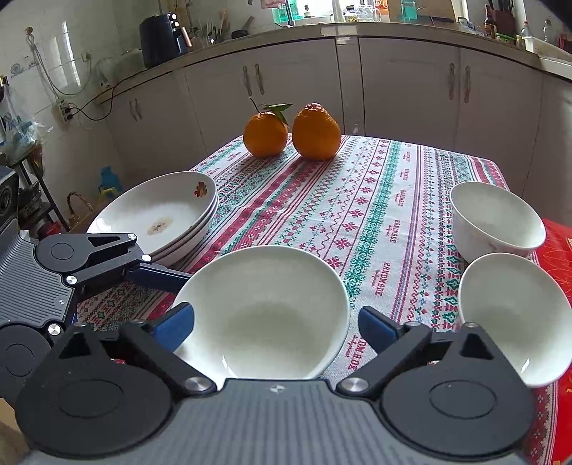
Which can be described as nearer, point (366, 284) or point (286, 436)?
point (286, 436)

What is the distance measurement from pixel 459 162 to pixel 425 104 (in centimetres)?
60.9

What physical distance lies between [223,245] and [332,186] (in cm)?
16.9

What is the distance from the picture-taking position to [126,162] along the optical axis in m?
1.693

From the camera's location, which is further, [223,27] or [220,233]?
[223,27]

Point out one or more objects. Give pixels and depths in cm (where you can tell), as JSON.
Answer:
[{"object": "red package", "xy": [558, 258]}, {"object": "bowl", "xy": [261, 311], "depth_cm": 17.6}]

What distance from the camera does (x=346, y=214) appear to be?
30.4 centimetres

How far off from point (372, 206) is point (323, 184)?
0.083 metres

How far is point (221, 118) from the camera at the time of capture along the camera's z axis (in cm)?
118.4

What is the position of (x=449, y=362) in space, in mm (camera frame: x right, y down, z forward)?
(48, 32, 58)

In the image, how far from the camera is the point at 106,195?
1.152 metres

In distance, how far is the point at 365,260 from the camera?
0.244m

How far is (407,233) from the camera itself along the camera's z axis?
264 millimetres

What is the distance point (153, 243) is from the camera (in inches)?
11.53

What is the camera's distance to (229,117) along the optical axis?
3.818 feet

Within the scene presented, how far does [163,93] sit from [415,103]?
48.62 inches

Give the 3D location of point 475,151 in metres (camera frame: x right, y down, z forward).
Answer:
(0.790, -0.372, 0.792)

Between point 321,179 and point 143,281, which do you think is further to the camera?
point 321,179
